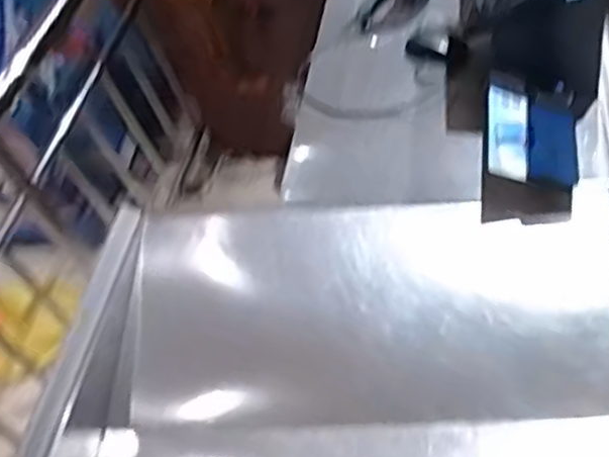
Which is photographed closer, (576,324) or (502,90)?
(576,324)

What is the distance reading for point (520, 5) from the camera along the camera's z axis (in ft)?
3.51

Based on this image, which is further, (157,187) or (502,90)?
(157,187)

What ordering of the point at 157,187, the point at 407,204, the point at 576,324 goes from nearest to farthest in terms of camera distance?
1. the point at 576,324
2. the point at 407,204
3. the point at 157,187

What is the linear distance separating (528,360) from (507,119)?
1.226 feet

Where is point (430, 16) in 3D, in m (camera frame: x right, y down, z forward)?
(0.258, -0.430, 1.442)

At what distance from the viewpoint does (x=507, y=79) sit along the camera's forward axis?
44.63 inches

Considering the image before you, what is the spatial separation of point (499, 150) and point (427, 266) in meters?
0.20

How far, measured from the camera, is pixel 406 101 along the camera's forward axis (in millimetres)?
1221

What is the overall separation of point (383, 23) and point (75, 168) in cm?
115.3

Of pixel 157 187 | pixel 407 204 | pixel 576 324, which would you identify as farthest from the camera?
pixel 157 187

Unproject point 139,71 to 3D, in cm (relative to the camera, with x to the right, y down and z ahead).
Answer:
(-48.4, -48.2, 237.8)

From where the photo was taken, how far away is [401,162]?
113.3 cm

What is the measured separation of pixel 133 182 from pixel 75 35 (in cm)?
48.9

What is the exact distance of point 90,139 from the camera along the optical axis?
7.021 feet

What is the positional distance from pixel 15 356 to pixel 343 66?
1.48 meters

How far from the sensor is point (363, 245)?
1.07m

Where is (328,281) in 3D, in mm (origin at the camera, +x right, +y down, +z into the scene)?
(40, 79, 1080)

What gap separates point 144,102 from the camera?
2.45 meters

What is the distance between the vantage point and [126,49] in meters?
2.33

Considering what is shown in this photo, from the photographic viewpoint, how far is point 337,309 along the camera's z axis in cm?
106.4

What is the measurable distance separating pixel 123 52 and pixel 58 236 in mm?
580

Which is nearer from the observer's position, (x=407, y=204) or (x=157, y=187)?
(x=407, y=204)
